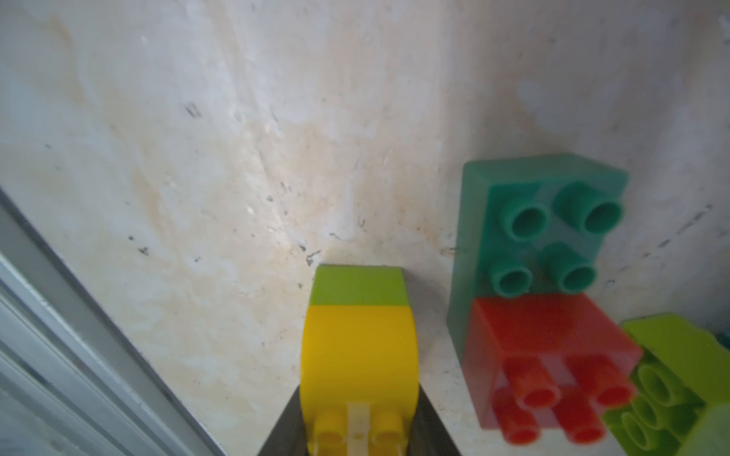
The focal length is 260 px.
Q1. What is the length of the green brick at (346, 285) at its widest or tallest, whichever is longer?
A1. 3.0 centimeters

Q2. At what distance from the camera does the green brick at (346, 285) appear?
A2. 8.5 centimeters

